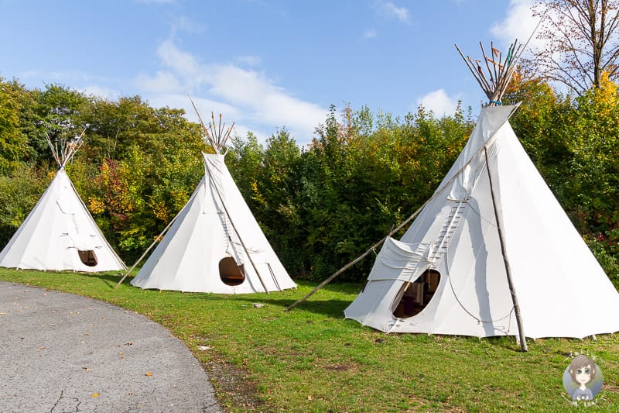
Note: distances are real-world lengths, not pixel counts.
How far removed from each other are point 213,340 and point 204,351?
23.4 inches

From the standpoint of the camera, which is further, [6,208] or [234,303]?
[6,208]

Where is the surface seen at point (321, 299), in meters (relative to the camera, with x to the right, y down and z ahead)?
(0.32, 2.48, 12.23)

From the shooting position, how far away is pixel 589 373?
5141 mm

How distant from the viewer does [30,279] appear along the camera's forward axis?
14.5 m

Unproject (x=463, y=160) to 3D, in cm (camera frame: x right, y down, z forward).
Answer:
(292, -87, 872)

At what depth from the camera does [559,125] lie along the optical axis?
1361cm

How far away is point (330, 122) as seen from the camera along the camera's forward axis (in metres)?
17.8

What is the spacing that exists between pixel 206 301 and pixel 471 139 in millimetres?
7087

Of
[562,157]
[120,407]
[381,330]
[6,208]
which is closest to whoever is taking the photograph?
[120,407]

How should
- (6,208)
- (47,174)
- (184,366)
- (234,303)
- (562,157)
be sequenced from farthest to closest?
(47,174) > (6,208) > (562,157) > (234,303) > (184,366)

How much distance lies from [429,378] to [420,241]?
325cm

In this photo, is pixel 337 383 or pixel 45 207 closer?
pixel 337 383

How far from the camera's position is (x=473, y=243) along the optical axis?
783 cm

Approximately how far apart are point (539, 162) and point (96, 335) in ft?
40.1

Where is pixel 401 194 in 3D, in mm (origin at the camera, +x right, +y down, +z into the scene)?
(3068, -385, 15219)

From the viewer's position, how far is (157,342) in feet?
24.2

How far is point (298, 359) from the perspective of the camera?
20.8 feet

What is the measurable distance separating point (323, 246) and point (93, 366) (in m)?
12.1

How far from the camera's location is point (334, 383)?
533cm

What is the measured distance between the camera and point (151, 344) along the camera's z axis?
7234 mm

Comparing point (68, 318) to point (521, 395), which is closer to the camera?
point (521, 395)

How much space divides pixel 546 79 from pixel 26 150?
35991 mm
